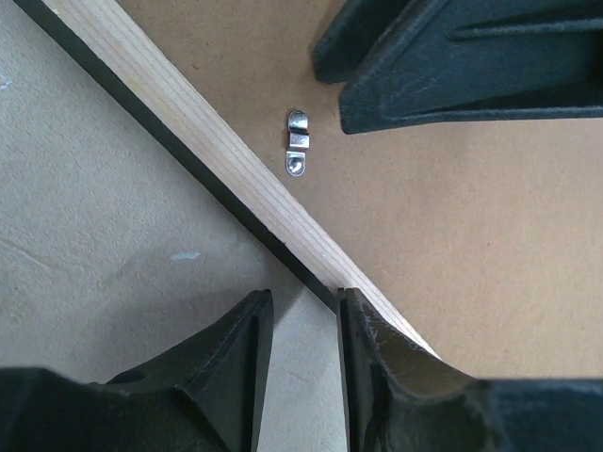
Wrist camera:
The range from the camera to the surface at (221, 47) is 5.3 in.
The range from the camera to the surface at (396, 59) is 4.1 in.
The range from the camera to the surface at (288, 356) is 6.3 in.
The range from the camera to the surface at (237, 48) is 5.4 in.
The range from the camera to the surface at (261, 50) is 5.5 in.
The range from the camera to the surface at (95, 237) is 5.0 in.
